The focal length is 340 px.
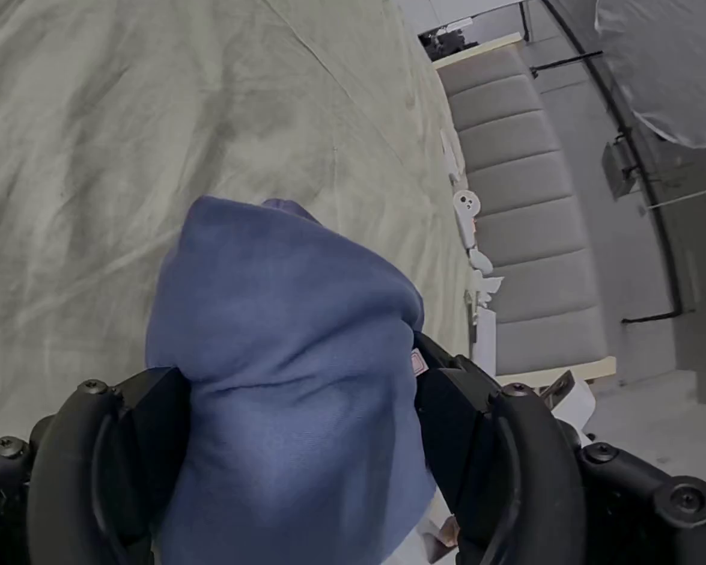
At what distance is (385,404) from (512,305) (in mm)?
952

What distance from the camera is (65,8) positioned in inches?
2.16

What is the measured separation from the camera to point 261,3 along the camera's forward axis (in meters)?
0.15

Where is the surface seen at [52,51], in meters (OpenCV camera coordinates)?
(-0.086, -0.063, 0.056)

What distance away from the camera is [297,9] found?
0.652 feet

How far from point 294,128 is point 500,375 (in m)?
0.96

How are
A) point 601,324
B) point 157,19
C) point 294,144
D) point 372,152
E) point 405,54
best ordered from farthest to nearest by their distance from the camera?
point 601,324
point 405,54
point 372,152
point 294,144
point 157,19

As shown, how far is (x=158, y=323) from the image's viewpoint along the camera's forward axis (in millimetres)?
100

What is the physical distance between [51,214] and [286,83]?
0.15 m

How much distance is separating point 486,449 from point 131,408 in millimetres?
88

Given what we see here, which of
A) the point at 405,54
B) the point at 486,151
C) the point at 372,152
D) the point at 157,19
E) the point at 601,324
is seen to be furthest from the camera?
the point at 486,151

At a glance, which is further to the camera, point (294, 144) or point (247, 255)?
point (294, 144)

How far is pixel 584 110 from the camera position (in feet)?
18.24

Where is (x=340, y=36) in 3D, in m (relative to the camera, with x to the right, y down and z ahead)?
(-0.006, -0.232, 0.269)

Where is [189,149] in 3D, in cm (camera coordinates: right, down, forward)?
(-5.9, -4.7, 10.8)

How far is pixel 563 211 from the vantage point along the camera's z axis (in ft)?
2.96

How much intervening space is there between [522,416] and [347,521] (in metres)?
0.06

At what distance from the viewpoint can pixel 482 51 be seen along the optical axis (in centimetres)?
104.3

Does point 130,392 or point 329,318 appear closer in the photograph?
point 130,392

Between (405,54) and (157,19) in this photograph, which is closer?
(157,19)

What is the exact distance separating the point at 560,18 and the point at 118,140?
9369 millimetres

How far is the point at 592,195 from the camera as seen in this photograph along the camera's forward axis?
5417 millimetres

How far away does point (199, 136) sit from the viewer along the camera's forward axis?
112 millimetres
